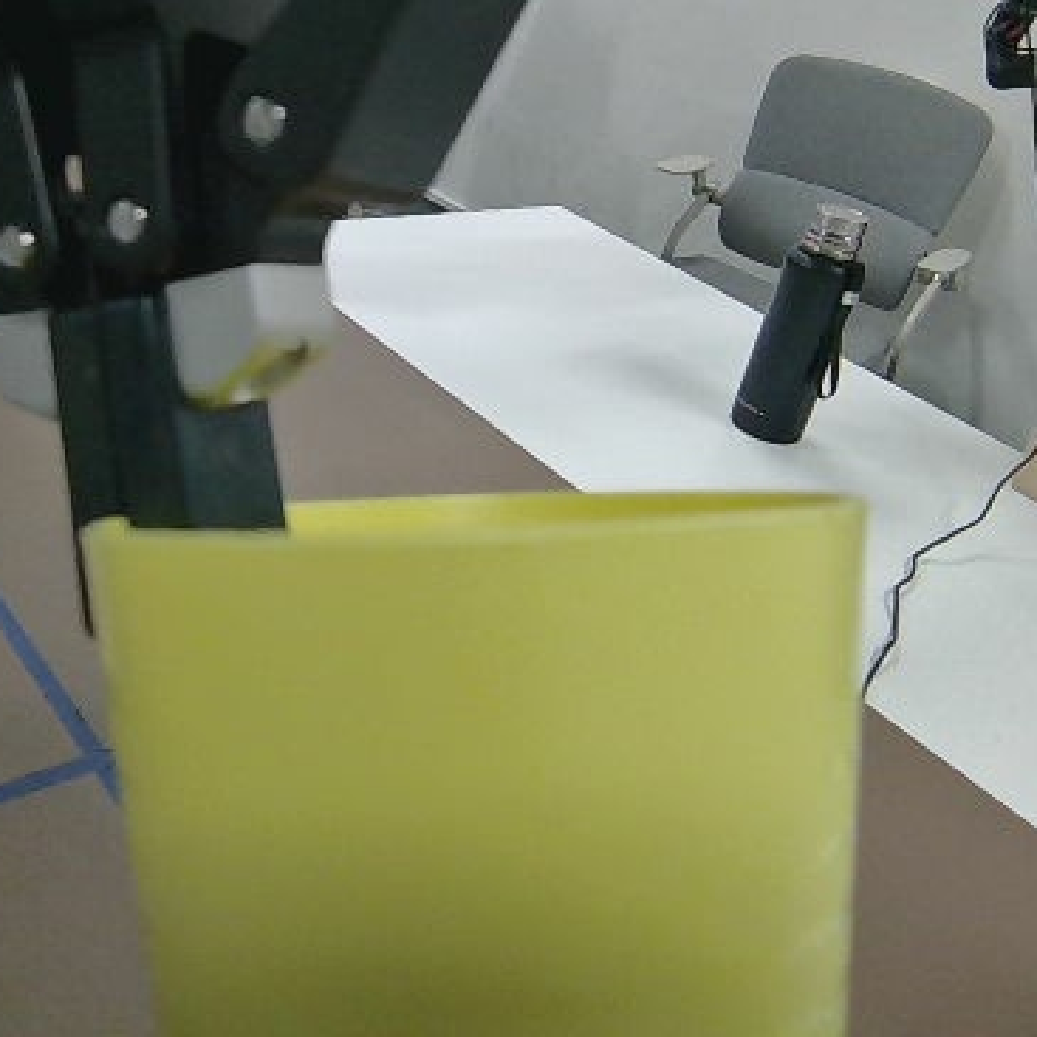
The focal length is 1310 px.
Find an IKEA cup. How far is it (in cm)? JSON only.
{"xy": [487, 767], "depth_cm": 12.3}
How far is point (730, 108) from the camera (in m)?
2.969
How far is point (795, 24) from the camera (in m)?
2.819
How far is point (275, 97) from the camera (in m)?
0.141
